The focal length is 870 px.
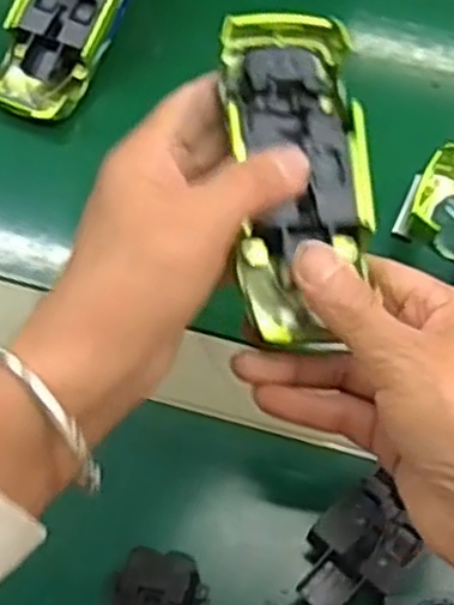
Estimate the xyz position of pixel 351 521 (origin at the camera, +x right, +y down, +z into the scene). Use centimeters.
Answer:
(5.5, 9.7, 37.6)

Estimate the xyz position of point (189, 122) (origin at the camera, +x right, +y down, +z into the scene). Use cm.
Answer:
(-1.4, -7.0, 35.1)

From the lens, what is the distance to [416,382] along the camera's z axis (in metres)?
0.280

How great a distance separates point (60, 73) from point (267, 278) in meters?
0.232

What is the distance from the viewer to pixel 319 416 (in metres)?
0.342

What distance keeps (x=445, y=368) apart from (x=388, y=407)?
0.023 meters

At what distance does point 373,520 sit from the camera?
0.376 meters

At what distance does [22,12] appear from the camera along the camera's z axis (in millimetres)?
522

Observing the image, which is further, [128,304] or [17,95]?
[17,95]

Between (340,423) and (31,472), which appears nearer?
(31,472)

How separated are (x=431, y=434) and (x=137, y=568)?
16.2cm

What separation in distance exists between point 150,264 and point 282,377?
78mm

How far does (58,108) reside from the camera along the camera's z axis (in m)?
0.509

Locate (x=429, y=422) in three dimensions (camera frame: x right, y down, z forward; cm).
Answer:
(6.5, 3.9, 27.6)

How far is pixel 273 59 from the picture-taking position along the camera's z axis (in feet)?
1.196

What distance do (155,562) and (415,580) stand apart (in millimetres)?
113

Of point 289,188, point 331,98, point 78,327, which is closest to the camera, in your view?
point 78,327

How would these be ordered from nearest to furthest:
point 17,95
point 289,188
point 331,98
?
point 289,188
point 331,98
point 17,95

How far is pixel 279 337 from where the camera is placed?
32.9 centimetres

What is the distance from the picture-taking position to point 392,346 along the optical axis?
0.950 feet

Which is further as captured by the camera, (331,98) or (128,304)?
(331,98)

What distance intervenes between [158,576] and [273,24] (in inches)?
9.25

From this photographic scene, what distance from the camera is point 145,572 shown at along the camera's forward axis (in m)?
0.370
